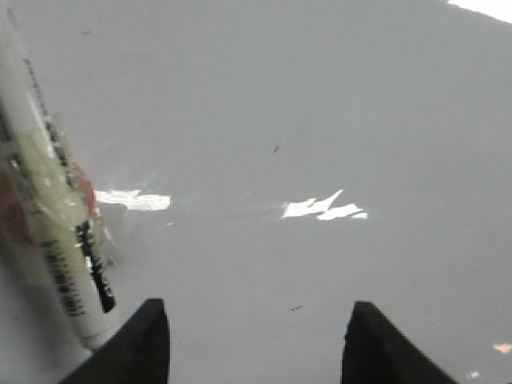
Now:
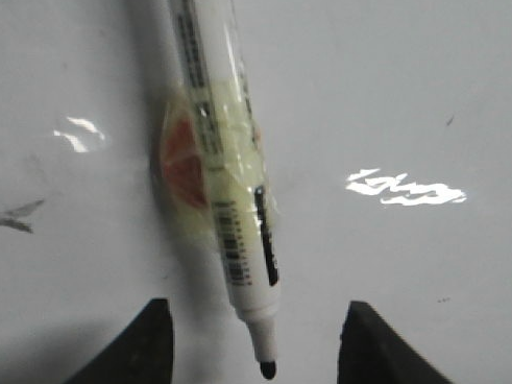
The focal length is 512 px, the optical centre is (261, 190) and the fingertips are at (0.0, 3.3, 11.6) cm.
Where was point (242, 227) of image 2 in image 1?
[68, 263]
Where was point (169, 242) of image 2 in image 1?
[13, 284]
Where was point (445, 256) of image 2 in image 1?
[292, 266]
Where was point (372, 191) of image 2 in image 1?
[213, 216]
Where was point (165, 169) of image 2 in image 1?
out of view
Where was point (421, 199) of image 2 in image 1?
[261, 218]
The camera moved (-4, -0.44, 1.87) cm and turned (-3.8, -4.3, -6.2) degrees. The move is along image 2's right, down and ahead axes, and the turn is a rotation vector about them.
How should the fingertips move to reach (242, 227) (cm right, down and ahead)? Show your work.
Match in image 1: (68, 263)
Lens distortion: small
Corrected for the turn = (68, 263) rotated by (3.8, 4.3, 6.2) degrees = (107, 209)
Disparity in x = 107 − 242 = -135 px
Pixels from centre = 107 − 261 = -154 px
Depth = (focal length × move right − pixels from centre × move ahead) ÷ disparity = (512 × (-4) − (-154) × 1.87) ÷ (-135) = (-2048 − (-287.98)) ÷ (-135) = -1760.02 ÷ (-135) = 13.0 cm
Right of the camera = (x − centre x) × depth ÷ focal length = (242 − 261) × 13.0 ÷ 512 = -0.5 cm
Down from the camera = (y − centre y) × depth ÷ focal length = (227 − 190) × 13.0 ÷ 512 = 0.9 cm
From the fingertips = (right, down, depth) − fingertips = (-0.5, 0.9, 13.0) − (0.0, 3.3, 11.6) = (-0.5, -2.4, 1.4) cm
If I closed now, would that point be between the fingertips? no
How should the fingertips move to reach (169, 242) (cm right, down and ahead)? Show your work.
Match in image 1: (13, 284)
Lens distortion: small
Corrected for the turn = (13, 284) rotated by (3.8, 4.3, 6.2) degrees = (54, 223)
Disparity in x = 54 − 169 = -115 px
Pixels from centre = 54 − 261 = -207 px
Depth = (focal length × move right − pixels from centre × move ahead) ÷ disparity = (512 × (-4) − (-207) × 1.87) ÷ (-115) = (-2048 − (-387.09)) ÷ (-115) = -1660.91 ÷ (-115) = 14.4 cm
Right of the camera = (x − centre x) × depth ÷ focal length = (169 − 261) × 14.4 ÷ 512 = -2.6 cm
Down from the camera = (y − centre y) × depth ÷ focal length = (242 − 190) × 14.4 ÷ 512 = 1.5 cm
From the fingertips = (right, down, depth) − fingertips = (-2.6, 1.5, 14.4) − (0.0, 3.3, 11.6) = (-2.6, -1.8, 2.8) cm
If I closed now, would that point be between the fingertips? no
